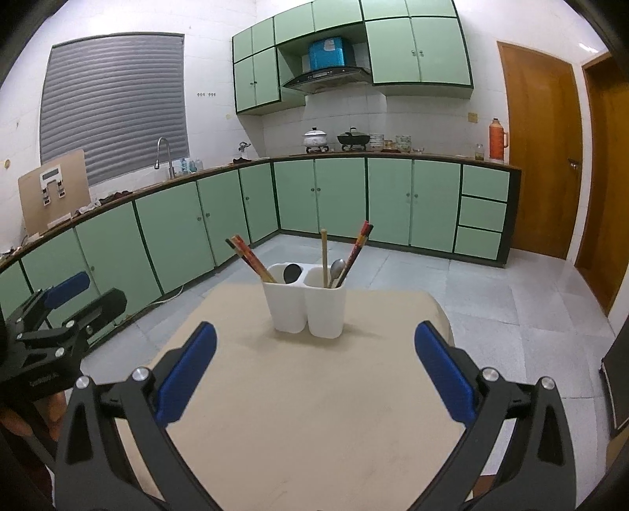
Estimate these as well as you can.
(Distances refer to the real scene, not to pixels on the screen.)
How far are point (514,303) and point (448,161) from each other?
1.070 m
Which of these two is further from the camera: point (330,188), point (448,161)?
point (330,188)
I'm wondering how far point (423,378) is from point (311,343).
0.220 m
